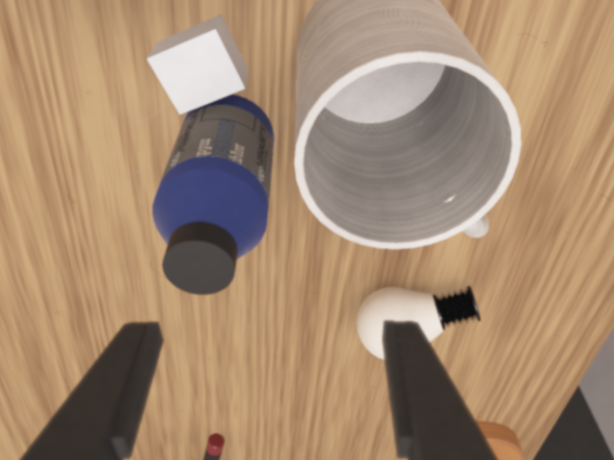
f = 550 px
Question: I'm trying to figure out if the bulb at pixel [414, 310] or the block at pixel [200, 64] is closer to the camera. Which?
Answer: the block

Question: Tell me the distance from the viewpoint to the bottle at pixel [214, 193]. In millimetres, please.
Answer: 234 millimetres

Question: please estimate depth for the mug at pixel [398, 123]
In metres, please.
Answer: 0.301 metres

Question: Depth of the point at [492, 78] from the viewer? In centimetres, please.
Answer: 18.0 centimetres

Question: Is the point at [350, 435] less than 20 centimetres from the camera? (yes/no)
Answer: no

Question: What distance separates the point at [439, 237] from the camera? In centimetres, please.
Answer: 22.1 centimetres

